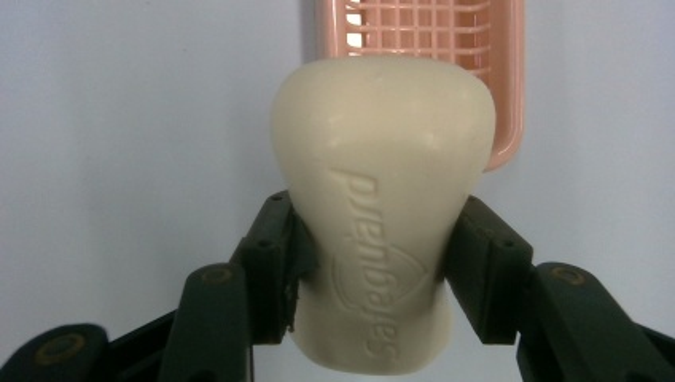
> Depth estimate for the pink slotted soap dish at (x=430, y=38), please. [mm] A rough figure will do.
Around 167 mm.
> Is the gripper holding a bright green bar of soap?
No, the soap is cream-colored.
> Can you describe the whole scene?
A black two-fingered gripper is holding a pale bar of soap with raised lettering over a plain whitish surface. Behind the soap, near the top of the view, is part of a pink plastic tray with a grid of openings.
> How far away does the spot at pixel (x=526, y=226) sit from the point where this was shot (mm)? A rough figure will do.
Around 192 mm.
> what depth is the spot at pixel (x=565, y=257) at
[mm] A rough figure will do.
Around 199 mm.
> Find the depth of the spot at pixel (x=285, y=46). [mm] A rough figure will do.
Around 161 mm.
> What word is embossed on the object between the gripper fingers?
Safeguard
